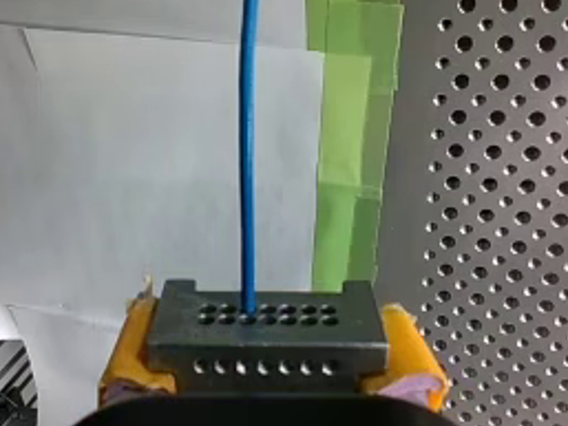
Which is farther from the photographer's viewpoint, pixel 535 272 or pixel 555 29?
pixel 535 272

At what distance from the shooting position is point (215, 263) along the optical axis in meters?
0.47

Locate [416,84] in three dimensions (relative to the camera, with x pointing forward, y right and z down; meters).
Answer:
(0.372, 0.073, -0.071)

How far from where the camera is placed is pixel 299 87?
1.276ft

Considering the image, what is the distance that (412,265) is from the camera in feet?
1.40

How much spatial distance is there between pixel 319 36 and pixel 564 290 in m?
0.21

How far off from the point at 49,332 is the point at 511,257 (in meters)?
0.39

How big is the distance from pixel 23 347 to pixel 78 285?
0.409 feet

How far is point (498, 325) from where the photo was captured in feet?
1.42

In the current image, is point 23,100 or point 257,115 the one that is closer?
point 257,115

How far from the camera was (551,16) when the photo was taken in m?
0.34

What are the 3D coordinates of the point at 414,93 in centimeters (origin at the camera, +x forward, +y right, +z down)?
(37.5, 7.2, -6.6)

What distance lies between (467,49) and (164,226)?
0.24 metres

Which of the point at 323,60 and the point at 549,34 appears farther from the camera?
the point at 323,60

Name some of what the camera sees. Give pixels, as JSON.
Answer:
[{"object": "dark grey connector", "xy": [264, 327]}, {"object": "blue cable", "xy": [248, 120]}]

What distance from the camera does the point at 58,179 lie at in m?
0.48

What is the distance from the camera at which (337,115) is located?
0.39m

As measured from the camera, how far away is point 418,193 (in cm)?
40.2
